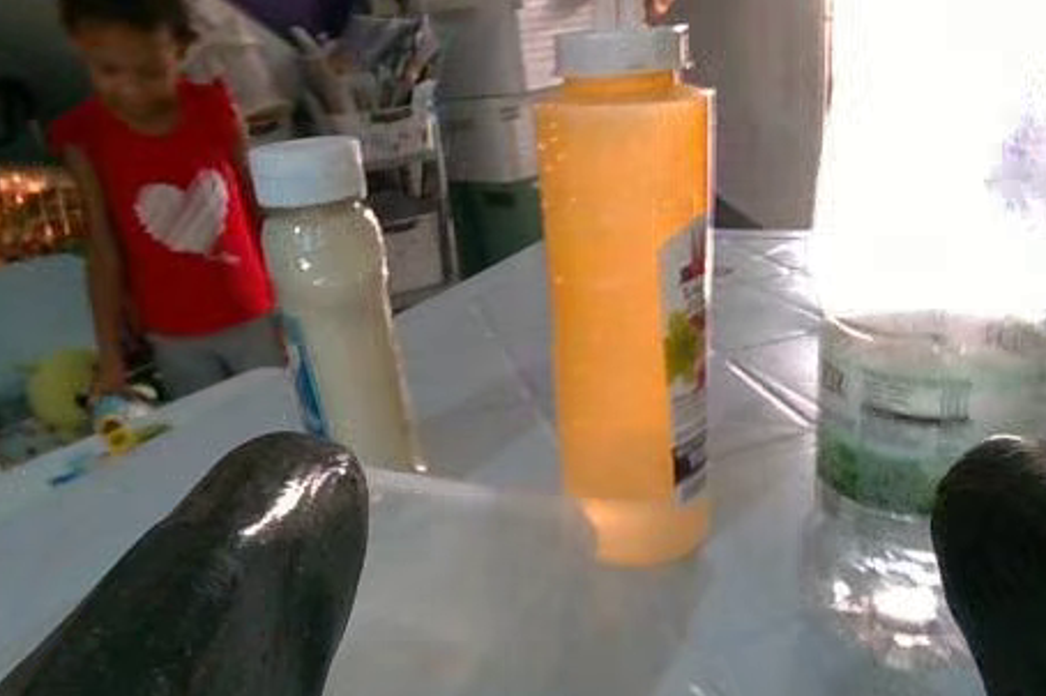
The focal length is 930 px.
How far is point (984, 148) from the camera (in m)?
0.19
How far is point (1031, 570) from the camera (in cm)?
8.4
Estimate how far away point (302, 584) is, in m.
0.08
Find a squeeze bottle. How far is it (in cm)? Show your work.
Pixel: (625, 284)
Endpoints: (547, 251), (708, 251)
Span in the image = 708 - 547 = 161 px
Physical span ~ 4.8 cm
Distance from the camera = focal length * physical span / span in the image = 930 * 4.8 / 161 = 27.7 cm
